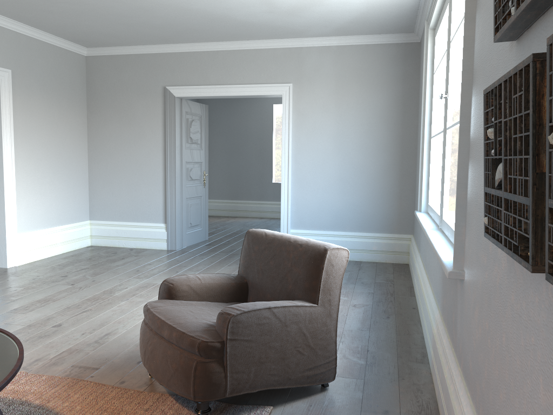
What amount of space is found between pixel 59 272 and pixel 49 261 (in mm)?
619

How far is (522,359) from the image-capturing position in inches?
45.6

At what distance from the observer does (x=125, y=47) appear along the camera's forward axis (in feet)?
21.1

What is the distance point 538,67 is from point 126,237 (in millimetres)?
6405

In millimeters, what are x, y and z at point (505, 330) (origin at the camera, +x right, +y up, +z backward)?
(634, -350, -1324)

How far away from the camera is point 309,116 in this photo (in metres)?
6.01

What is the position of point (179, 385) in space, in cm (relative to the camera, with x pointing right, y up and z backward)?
(-44, -83, -219)

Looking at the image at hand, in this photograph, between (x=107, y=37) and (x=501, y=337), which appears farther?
(x=107, y=37)

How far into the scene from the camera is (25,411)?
2.32m

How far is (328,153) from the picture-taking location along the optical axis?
19.7 feet

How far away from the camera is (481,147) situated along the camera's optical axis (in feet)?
5.73

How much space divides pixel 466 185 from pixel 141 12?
4.11 metres

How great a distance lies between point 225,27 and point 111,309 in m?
3.34

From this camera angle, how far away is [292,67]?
6009 millimetres

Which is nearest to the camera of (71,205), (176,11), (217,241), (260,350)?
(260,350)

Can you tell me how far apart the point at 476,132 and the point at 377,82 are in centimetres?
413

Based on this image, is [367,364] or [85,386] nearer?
[85,386]

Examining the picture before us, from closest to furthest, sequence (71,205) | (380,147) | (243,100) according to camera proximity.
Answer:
(380,147) < (71,205) < (243,100)

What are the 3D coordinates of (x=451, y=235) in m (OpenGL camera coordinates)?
(1.00, -0.18, -2.75)

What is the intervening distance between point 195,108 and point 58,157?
1976 millimetres

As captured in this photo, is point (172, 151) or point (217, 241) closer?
point (172, 151)

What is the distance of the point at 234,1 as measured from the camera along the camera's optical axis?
4.55 meters

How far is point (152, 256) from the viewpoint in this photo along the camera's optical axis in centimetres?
608
